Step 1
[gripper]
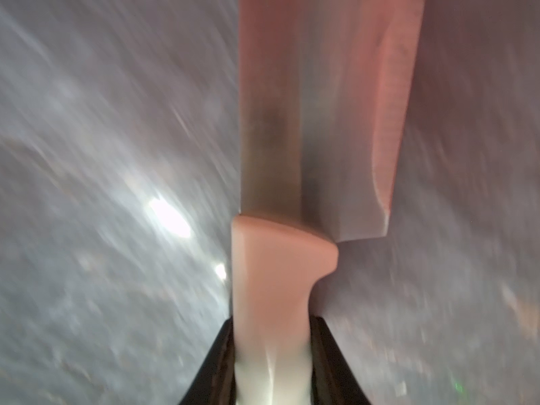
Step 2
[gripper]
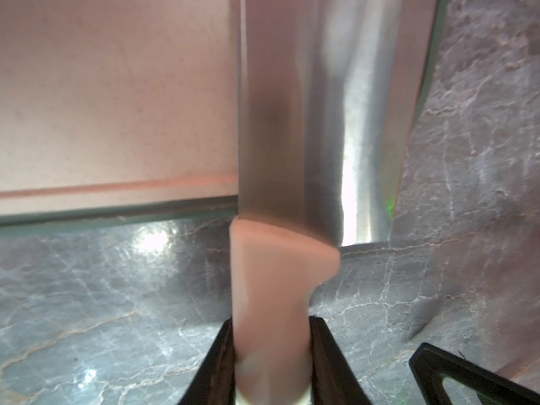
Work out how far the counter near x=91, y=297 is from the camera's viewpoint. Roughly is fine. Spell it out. nine centimetres
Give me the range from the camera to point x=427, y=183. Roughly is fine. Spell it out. nine centimetres
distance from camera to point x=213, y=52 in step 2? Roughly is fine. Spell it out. six centimetres
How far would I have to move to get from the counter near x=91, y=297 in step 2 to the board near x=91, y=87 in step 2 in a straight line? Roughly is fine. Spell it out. seven centimetres
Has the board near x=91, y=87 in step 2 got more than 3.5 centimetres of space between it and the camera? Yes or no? yes
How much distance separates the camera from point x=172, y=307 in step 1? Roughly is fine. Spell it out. ten centimetres
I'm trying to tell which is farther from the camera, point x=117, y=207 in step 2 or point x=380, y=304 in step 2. point x=380, y=304 in step 2
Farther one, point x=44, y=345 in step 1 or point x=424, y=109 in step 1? point x=44, y=345 in step 1
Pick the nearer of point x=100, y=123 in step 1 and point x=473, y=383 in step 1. point x=100, y=123 in step 1
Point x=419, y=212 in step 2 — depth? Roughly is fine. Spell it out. ten centimetres
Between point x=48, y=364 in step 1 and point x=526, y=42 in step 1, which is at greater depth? point x=48, y=364 in step 1
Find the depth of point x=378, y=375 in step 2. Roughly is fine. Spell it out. fourteen centimetres
